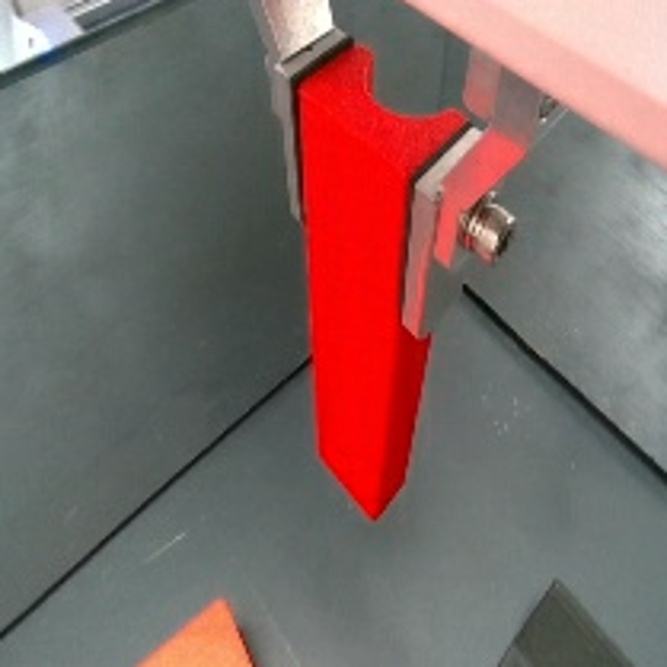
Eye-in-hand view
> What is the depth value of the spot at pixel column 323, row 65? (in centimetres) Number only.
13.2
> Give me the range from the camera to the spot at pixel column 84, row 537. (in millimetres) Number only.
318
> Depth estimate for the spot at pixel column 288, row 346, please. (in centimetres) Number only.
38.4
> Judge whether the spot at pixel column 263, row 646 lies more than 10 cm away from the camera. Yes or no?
Yes
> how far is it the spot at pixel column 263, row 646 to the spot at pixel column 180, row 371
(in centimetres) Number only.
14.5
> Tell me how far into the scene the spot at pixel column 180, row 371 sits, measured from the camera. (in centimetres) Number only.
34.5
